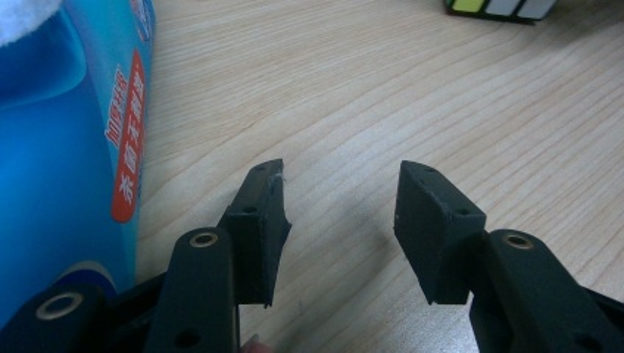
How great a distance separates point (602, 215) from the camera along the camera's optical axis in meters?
0.12

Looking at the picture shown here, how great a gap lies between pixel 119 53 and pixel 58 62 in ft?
0.09

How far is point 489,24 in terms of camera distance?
7.24 inches

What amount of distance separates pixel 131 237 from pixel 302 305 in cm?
5.4

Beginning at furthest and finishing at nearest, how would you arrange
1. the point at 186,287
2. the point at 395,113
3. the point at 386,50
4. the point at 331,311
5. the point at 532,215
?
the point at 386,50, the point at 395,113, the point at 532,215, the point at 331,311, the point at 186,287

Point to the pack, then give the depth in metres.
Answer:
(66,169), 0.067 metres

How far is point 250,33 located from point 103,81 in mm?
95

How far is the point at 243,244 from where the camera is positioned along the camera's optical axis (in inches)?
2.88

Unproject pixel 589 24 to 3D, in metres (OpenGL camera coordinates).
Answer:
(0.168, 0.093, -0.193)

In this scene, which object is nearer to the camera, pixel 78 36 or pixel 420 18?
pixel 78 36

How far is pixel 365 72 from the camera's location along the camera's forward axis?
0.15 m

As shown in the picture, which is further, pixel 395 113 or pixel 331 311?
pixel 395 113

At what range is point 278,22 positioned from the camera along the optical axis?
16.8 cm

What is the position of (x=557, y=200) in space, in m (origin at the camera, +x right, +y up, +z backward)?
(0.098, -0.010, -0.127)

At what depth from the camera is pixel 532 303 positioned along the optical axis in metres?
0.05

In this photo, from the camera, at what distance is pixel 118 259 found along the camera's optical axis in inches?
3.16

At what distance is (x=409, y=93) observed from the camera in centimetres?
15.0

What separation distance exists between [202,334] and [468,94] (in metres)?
0.15
